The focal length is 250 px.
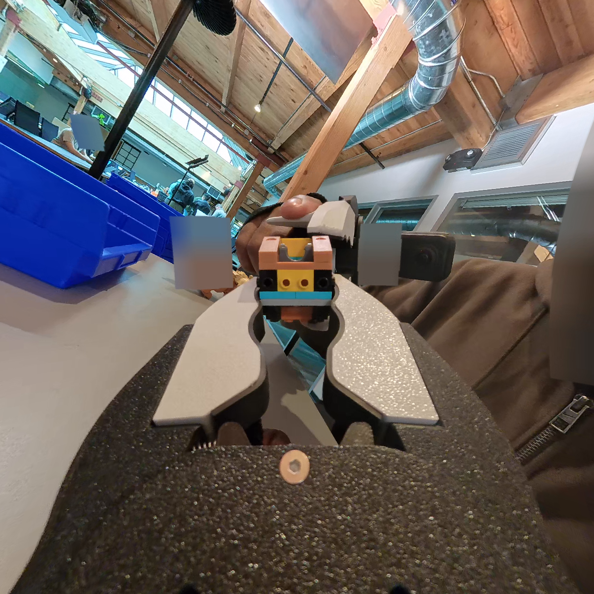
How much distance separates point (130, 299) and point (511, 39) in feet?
10.330

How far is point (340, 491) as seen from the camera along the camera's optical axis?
0.152ft

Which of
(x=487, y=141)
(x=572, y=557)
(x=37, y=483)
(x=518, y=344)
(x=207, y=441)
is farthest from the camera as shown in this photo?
(x=487, y=141)

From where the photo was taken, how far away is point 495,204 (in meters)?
2.110

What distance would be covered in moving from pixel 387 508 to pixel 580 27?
121.37 inches

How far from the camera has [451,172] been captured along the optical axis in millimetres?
2489

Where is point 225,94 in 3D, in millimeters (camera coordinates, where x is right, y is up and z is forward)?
(-1278, 3635, 4468)

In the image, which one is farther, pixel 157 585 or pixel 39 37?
pixel 39 37

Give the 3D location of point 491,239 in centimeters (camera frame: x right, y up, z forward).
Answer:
(168.7, 49.5, 216.2)

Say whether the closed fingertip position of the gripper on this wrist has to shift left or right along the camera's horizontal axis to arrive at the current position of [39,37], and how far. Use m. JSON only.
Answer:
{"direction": "left", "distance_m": 4.665}

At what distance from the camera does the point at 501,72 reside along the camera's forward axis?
82.12 inches

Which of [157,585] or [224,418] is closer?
[157,585]

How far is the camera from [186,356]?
0.263 ft

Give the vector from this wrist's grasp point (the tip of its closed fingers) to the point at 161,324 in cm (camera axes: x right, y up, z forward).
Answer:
(-17.0, -4.4, 16.9)

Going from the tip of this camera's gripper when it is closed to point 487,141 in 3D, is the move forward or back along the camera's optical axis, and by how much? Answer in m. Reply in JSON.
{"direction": "forward", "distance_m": 2.082}

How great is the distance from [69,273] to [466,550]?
0.342 meters

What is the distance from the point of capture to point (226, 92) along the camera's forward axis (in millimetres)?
4475

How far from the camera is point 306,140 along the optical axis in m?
4.772

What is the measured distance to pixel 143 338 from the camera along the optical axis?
26.4 cm

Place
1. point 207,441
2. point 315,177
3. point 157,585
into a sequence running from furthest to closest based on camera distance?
point 315,177 → point 207,441 → point 157,585

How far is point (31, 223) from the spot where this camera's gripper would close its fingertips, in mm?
270

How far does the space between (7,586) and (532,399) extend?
0.356 metres

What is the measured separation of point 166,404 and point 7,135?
548 mm

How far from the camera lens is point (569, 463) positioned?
198mm

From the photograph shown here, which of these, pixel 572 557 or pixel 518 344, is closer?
pixel 572 557

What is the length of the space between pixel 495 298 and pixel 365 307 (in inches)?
12.07

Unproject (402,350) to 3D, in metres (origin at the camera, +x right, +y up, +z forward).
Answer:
(0.034, -0.017, 0.081)
